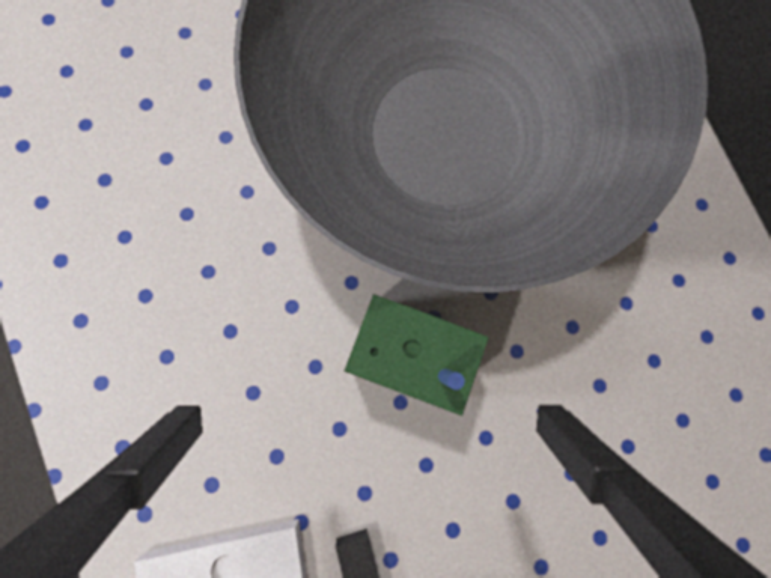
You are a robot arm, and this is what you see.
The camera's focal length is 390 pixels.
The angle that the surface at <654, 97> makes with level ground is 59 deg.
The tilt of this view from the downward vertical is 8 deg.
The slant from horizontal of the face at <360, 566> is 0 deg.
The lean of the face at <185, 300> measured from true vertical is 90 deg.
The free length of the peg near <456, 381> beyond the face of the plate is 24 millimeters.
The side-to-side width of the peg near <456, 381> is 7 millimeters.
